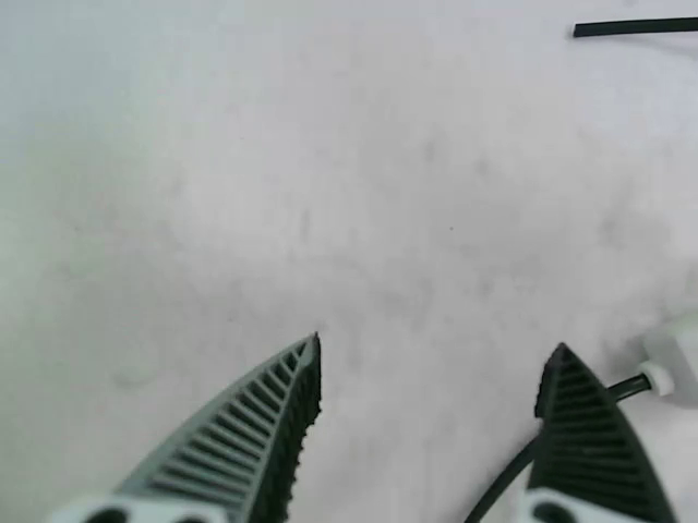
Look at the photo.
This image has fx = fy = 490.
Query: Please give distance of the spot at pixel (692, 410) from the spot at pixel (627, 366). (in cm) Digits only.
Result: 3
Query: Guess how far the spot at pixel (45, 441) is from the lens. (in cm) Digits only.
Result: 17
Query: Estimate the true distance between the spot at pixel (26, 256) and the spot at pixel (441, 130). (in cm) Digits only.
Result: 16
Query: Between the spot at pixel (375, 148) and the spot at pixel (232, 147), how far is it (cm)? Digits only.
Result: 5
